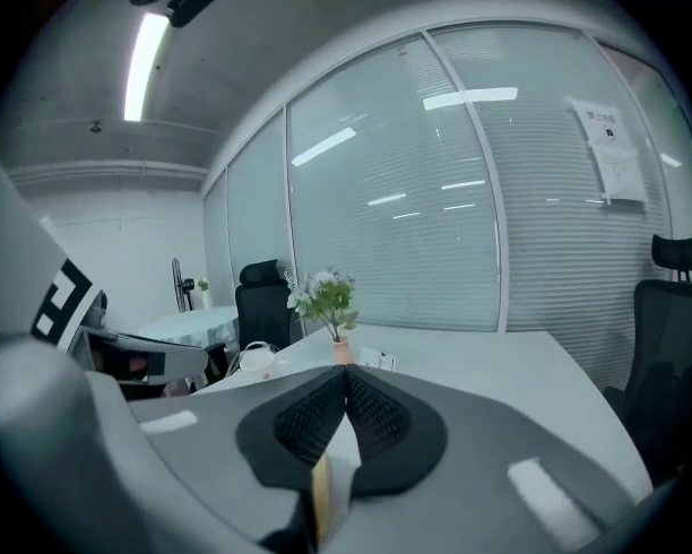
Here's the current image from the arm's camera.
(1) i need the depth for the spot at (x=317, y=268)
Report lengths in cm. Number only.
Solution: 100.1
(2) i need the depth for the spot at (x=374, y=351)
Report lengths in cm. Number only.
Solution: 34.3
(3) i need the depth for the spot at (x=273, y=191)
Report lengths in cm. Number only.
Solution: 114.4
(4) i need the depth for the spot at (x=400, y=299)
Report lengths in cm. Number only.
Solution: 75.4
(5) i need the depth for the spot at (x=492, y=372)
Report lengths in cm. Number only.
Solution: 33.3
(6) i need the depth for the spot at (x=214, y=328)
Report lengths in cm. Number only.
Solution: 100.4
